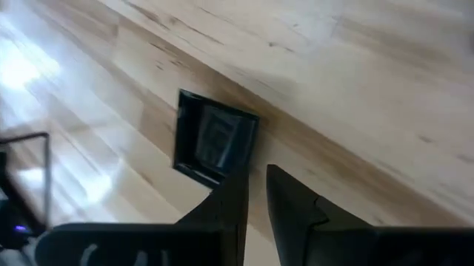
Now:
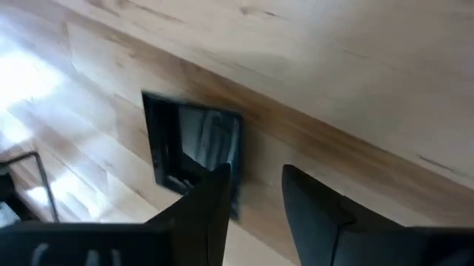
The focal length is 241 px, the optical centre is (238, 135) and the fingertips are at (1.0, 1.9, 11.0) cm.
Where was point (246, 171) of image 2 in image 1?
[252, 164]
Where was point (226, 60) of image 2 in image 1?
[250, 76]
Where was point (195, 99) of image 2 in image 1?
[219, 102]
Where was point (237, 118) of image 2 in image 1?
[254, 120]
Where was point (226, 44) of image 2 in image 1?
[253, 65]
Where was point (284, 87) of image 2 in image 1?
[292, 102]
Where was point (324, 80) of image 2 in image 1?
[322, 101]
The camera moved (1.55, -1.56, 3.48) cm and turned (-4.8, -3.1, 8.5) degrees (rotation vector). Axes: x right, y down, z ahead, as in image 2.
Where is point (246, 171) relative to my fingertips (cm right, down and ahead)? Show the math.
In image 1: (252, 164)
Lens distortion: small
Without the rotation = (252, 164) rotated by (4.8, 3.1, -8.5) degrees = (268, 140)
Shift in y = 140 - 171 = -31 px
Pixels from centre = 140 - 135 = 5 px
Depth = (focal length × move down - pixels from centre × move ahead) / shift = (241 × (-1.56) - 5 × 3.48) / (-31) = (-375.96 - 17.4) / (-31) = -393.36 / (-31) = 12.7 cm
Right of the camera = (x - centre x) × depth / focal length = (246 - 238) × 12.7 / 241 = 0.4 cm
Down from the camera = (y - centre y) × depth / focal length = (171 - 135) × 12.7 / 241 = 1.9 cm
From the fingertips = (right, down, depth) - fingertips = (0.4, 1.9, 12.7) - (1.0, 1.9, 11.0) = (-0.6, 0.0, 1.7) cm
Between the fingers? no
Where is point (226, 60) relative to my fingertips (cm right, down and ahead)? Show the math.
In image 1: (250, 76)
Lens distortion: small
Without the rotation = (250, 76) rotated by (4.8, 3.1, -8.5) degrees = (253, 52)
Shift in x = 253 - 226 = 27 px
Pixels from centre = 253 - 238 = 15 px
Depth = (focal length × move right - pixels from centre × move ahead) / shift = (241 × 1.55 - 15 × 3.48) / 27 = (373.55 - 52.2) / 27 = 321.35 / 27 = 11.9 cm
Right of the camera = (x - centre x) × depth / focal length = (226 - 238) × 11.9 / 241 = -0.6 cm
Down from the camera = (y - centre y) × depth / focal length = (60 - 135) × 11.9 / 241 = -3.7 cm
From the fingertips = (right, down, depth) - fingertips = (-0.6, -3.7, 11.9) - (1.0, 1.9, 11.0) = (-1.6, -5.6, 0.9) cm
Between the fingers? no
